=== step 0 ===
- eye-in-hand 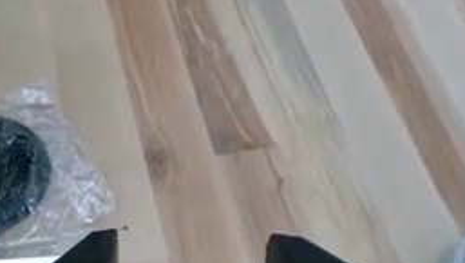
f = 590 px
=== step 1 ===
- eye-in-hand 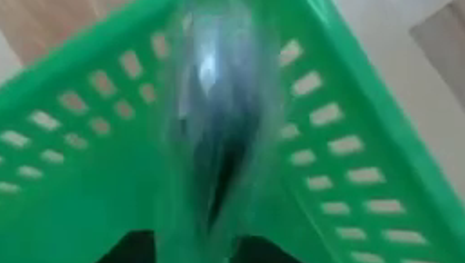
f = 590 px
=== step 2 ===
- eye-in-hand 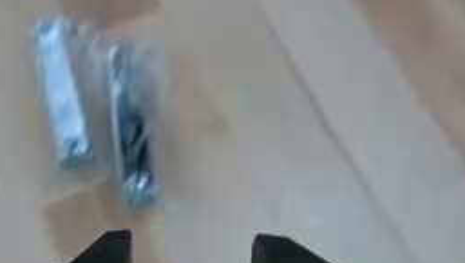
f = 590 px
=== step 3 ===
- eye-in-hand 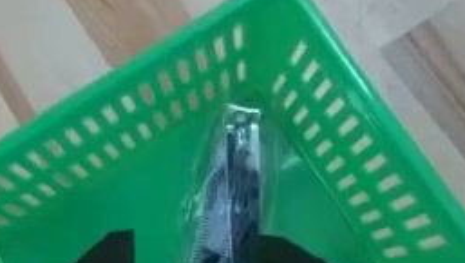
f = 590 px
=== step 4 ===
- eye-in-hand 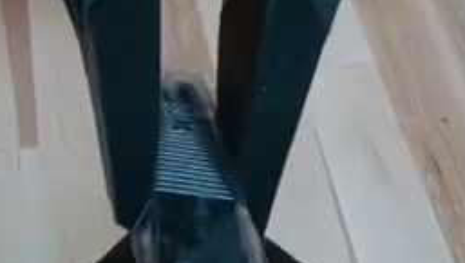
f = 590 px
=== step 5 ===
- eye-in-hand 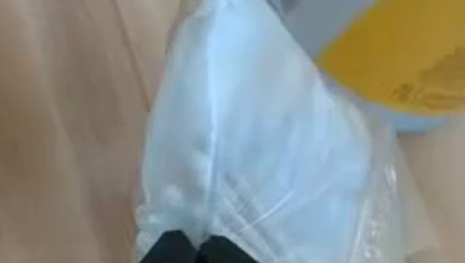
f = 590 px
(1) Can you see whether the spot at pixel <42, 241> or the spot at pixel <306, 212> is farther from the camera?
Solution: spot at pixel <42, 241>
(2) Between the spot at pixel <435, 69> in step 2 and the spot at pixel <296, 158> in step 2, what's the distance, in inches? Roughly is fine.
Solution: 3
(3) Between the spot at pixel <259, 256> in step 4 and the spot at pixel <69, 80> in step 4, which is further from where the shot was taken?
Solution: spot at pixel <69, 80> in step 4
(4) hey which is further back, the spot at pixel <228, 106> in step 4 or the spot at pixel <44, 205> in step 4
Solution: spot at pixel <44, 205> in step 4
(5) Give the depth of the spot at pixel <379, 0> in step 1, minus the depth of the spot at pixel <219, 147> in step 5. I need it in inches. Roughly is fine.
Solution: 2
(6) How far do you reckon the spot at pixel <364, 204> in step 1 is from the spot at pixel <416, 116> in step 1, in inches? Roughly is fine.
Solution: 2
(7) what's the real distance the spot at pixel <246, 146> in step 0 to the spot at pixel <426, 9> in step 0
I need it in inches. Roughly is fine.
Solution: 8
